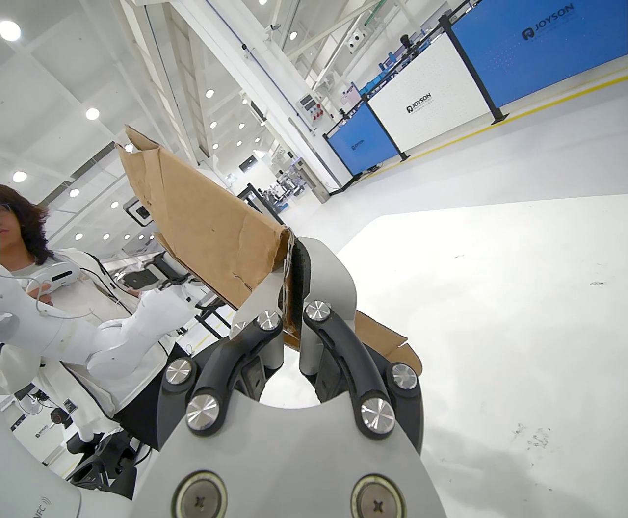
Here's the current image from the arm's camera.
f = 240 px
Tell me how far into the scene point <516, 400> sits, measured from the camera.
Somewhere near 18.7 cm.
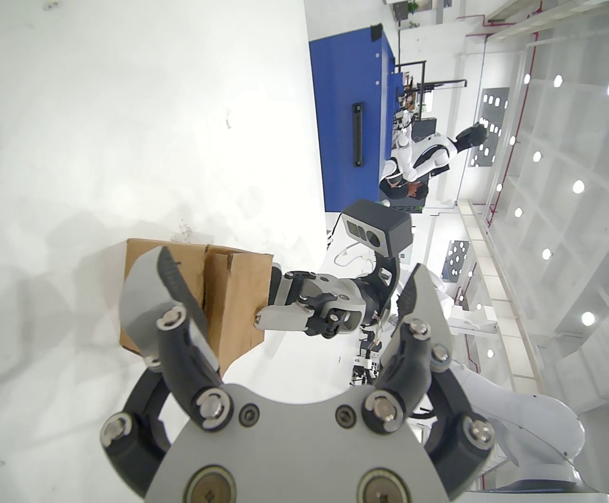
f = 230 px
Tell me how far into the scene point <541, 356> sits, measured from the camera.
Somewhere near 444.6 cm.
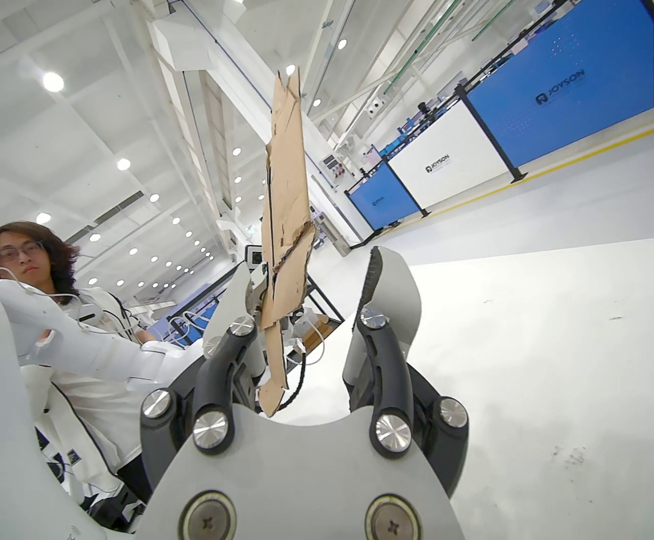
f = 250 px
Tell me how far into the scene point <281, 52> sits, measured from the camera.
Somewhere near 399.4 cm.
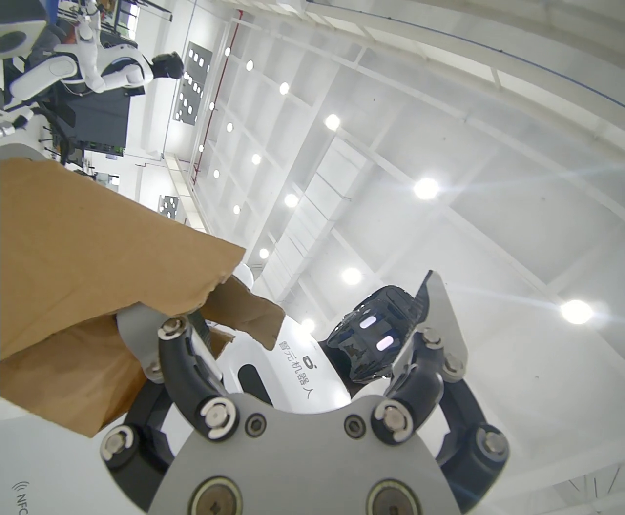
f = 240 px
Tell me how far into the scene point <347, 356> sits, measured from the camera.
Somewhere near 48.8 cm.
